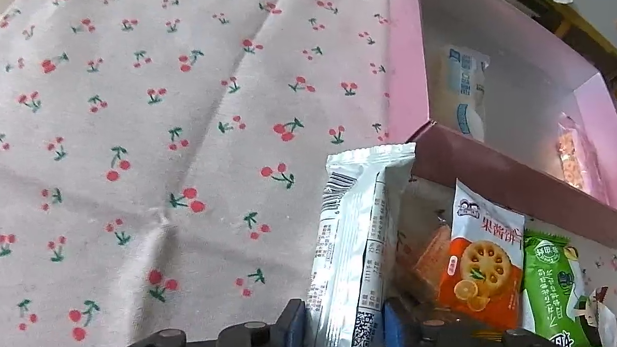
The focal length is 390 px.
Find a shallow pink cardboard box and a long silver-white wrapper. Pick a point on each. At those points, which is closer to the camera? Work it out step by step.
Shallow pink cardboard box: pixel (527, 176), depth ≈ 20.8 cm
Long silver-white wrapper: pixel (357, 270), depth ≈ 13.3 cm
Compare the depths: 13.3 < 20.8
Closer: long silver-white wrapper
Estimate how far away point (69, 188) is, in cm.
14.9
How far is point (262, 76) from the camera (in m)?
0.21
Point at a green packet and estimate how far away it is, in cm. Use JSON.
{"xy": [553, 286], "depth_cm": 17.6}
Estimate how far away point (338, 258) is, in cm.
14.2
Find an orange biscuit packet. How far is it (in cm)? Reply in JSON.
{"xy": [483, 274], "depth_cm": 17.4}
